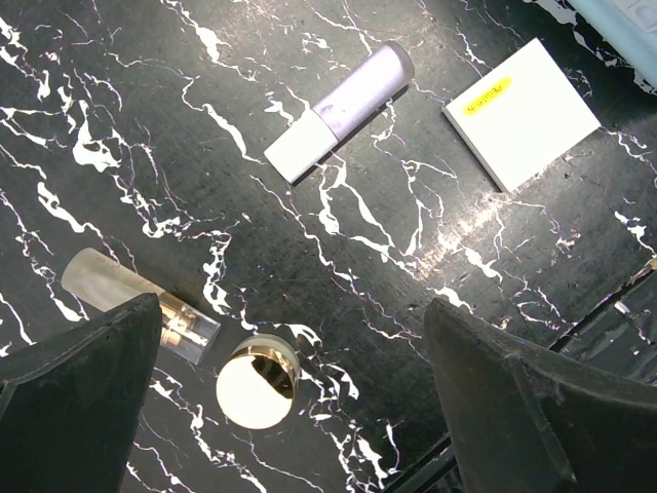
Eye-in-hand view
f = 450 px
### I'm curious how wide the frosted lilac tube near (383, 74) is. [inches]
1.2 in

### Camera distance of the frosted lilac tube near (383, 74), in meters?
0.297 m

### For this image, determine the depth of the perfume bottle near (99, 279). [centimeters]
32.5 cm

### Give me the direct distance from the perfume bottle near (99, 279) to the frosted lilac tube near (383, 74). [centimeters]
24.8 cm

